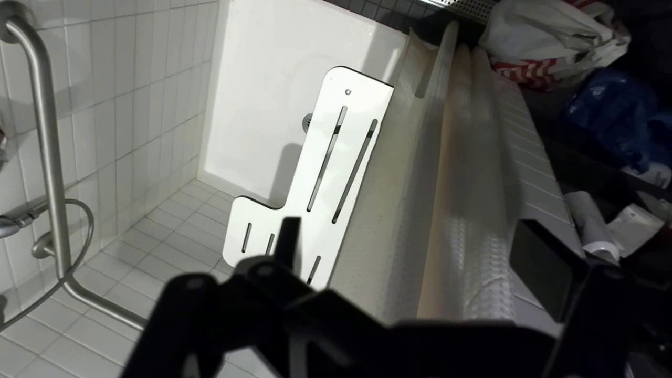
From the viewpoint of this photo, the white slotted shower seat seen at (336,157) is 1125 millimetres away.
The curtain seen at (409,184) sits 431 millimetres from the camera.
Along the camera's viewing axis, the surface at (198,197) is 1741 millimetres out.
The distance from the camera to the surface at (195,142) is 1708 millimetres.
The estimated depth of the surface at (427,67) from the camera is 1115 millimetres.
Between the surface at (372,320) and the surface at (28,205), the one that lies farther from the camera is the surface at (28,205).
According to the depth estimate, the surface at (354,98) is 1021 millimetres from the camera.
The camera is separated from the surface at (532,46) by 1159 millimetres.
